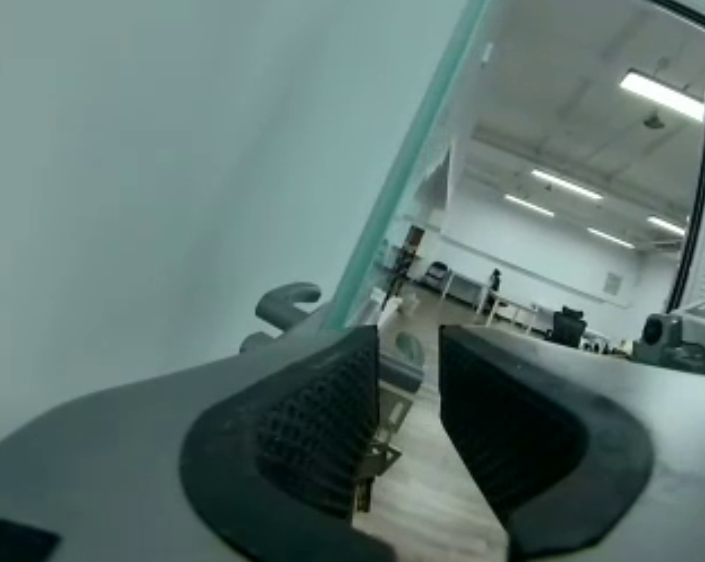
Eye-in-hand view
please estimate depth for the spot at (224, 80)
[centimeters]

21.0 cm.

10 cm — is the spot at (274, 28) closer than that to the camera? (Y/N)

N.

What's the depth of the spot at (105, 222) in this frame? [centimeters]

19.3 cm.

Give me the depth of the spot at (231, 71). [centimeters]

21.0 cm.

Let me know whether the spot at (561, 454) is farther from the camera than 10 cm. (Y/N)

N.

